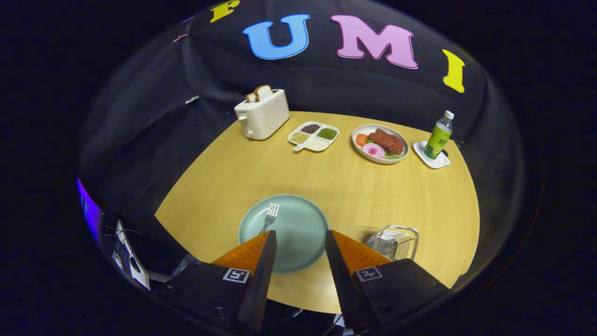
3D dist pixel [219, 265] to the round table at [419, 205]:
0.44 m
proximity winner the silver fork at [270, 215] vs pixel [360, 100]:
the silver fork at [270, 215]
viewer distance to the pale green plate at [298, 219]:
0.34 m
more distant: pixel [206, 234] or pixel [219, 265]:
pixel [206, 234]
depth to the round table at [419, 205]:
0.31 m
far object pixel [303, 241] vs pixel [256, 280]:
pixel [303, 241]
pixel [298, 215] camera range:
0.35 m
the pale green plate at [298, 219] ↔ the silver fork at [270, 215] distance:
0.07 m
